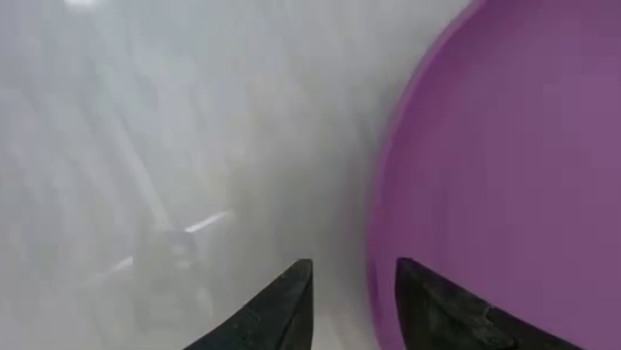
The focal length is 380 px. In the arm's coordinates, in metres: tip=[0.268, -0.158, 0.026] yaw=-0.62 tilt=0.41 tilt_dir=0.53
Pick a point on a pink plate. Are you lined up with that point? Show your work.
Pink plate: pixel (533, 198)
Spot straight below the gripper: (331, 265)
Error right in the image ≈ 0.083 m
Error up in the image ≈ 0.026 m
Image right, in the arm's axes = (cos(yaw), sin(yaw)) = (cos(-0.62), sin(-0.62)) = (0.814, -0.581)
Image up, in the arm's axes = (-sin(yaw), cos(yaw)) = (0.581, 0.814)
Move = error right * image right + error up * image up = 0.083 * (0.814, -0.581) + 0.026 * (0.581, 0.814) = (0.083, -0.027) m
Goal = tip + move = (0.268, -0.158) + (0.083, -0.027) = (0.351, -0.185) m
Distance to move = sqrt(0.083^2 + (-0.027)^2) = 0.087 m
Lined up (within 0.02 m)? 0.087 >= 0.02, so no
